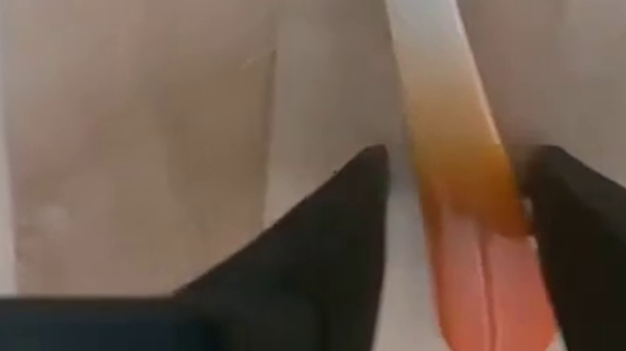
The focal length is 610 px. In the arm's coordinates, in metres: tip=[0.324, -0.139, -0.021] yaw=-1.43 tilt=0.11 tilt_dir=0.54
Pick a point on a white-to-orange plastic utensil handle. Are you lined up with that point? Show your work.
White-to-orange plastic utensil handle: pixel (425, 73)
Going straight down, the gripper lands at: (451, 191)
Gap right in the image ≈ -0.005 m
Gap up in the image ≈ 0.026 m
Image right, in the arm's axes = (cos(yaw), sin(yaw)) = (cos(-1.43), sin(-1.43)) = (0.140, -0.990)
Image up, in the arm's axes = (-sin(yaw), cos(yaw)) = (0.990, 0.140)
Move = gap right × image right + gap up × image up = -0.005 × (0.140, -0.990) + 0.026 × (0.990, 0.140) = (0.025, 0.009) m
New position = tip + move = (0.324, -0.139) + (0.025, 0.009) = (0.349, -0.130) m
Distance to move = √(0.025² + 0.009²) = 0.027 m
Lined up (within 0.02 m)? 0.027 ≥ 0.02, so no
